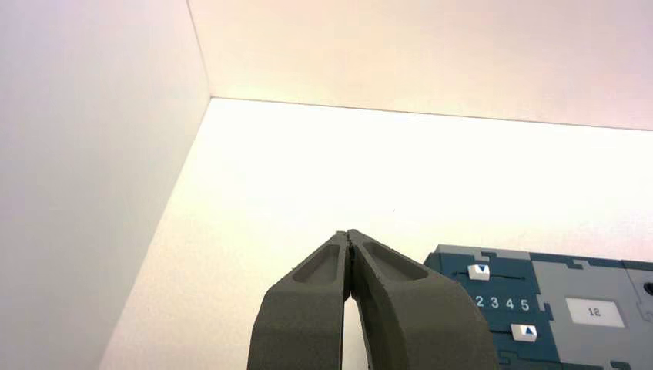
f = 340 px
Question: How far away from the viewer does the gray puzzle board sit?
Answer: around 0.33 metres

